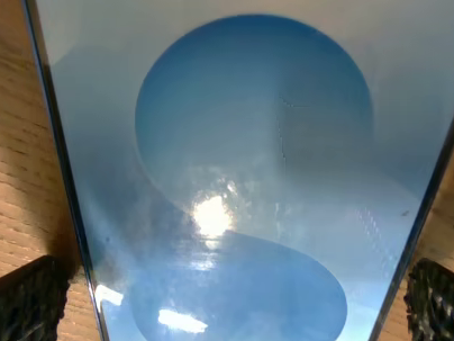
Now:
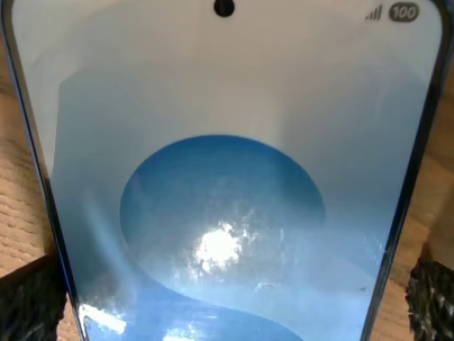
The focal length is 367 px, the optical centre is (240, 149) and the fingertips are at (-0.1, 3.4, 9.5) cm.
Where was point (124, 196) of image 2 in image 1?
[139, 99]
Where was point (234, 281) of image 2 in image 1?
[261, 203]
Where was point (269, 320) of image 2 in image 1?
[295, 250]
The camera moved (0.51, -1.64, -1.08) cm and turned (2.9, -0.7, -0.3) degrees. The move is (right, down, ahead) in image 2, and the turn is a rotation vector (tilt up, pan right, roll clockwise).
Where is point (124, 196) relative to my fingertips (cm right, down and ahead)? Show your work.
In image 1: (139, 99)
Lens distortion: small
Without the rotation = (139, 99) rotated by (-2.9, 0.7, 0.3) degrees = (145, 117)
Parallax in y = 117 − 196 = -79 px
Pixels from centre = 117 − 149 = -32 px
Depth = (focal length × move down − pixels from centre × move ahead) ÷ parallax = (367 × (-1.64) − (-32) × (-1.08)) ÷ (-79) = (-601.88 − 34.56) ÷ (-79) = -636.44 ÷ (-79) = 8.1 cm
Right of the camera = (x − centre x) × depth ÷ focal length = (124 − 240) × 8.1 ÷ 367 = -2.6 cm
Down from the camera = (y − centre y) × depth ÷ focal length = (196 − 149) × 8.1 ÷ 367 = 1.0 cm
From the fingertips = (right, down, depth) − fingertips = (-2.6, 1.0, 8.1) − (-0.1, 3.4, 9.5) = (-2.5, -2.4, -1.4) cm
If I closed now, would that point be between the fingertips? no
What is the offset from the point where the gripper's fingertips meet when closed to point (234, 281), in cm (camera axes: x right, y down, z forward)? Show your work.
In image 1: (261, 203)
Lens distortion: small
Without the rotation = (261, 203) rotated by (-2.9, 0.7, 0.3) degrees = (265, 222)
Parallax in y = 222 − 281 = -59 px
Pixels from centre = 222 − 149 = 73 px
Depth = (focal length × move down − pixels from centre × move ahead) ÷ parallax = (367 × (-1.64) − 73 × (-1.08)) ÷ (-59) = (-601.88 − (-78.84)) ÷ (-59) = -523.04 ÷ (-59) = 8.9 cm
Right of the camera = (x − centre x) × depth ÷ focal length = (234 − 240) × 8.9 ÷ 367 = -0.1 cm
Down from the camera = (y − centre y) × depth ÷ focal length = (281 − 149) × 8.9 ÷ 367 = 3.2 cm
From the fingertips = (right, down, depth) − fingertips = (-0.1, 3.2, 8.9) − (-0.1, 3.4, 9.5) = (0.0, -0.2, -0.6) cm
If I closed now, would that point be between the fingertips? yes
